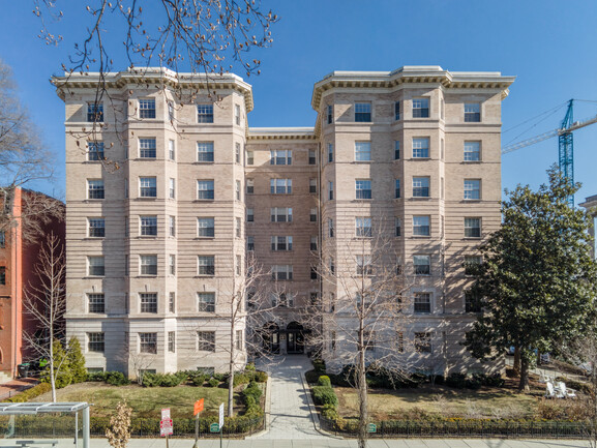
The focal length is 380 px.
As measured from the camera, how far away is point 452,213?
94.7 ft

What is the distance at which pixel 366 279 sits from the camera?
2421 cm

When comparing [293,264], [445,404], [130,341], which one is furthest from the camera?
[293,264]

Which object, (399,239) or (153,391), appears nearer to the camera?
(153,391)

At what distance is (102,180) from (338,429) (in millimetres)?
22958

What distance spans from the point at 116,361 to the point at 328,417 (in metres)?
16.2

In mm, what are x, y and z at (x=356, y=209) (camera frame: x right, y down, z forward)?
(4275, -1074, 28523)

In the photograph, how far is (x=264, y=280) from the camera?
112ft

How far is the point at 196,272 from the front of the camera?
27851mm

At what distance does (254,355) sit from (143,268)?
37.7 ft

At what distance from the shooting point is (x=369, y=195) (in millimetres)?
28810

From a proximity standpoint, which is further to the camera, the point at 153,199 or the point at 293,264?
the point at 293,264

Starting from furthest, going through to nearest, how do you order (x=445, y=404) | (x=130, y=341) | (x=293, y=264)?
(x=293, y=264) > (x=130, y=341) > (x=445, y=404)

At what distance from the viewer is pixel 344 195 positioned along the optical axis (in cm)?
2854

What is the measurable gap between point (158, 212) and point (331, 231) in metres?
12.7

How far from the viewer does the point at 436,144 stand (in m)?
28.2

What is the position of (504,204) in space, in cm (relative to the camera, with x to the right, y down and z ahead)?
(1368, -131, 2596)

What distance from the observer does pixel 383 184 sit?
28.8m

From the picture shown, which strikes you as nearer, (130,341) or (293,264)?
(130,341)

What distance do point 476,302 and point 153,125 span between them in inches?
1025

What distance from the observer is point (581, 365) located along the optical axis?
20458mm

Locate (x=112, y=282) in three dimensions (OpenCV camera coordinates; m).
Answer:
(-13.51, 4.27, 27.27)

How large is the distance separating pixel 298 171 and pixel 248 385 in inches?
774
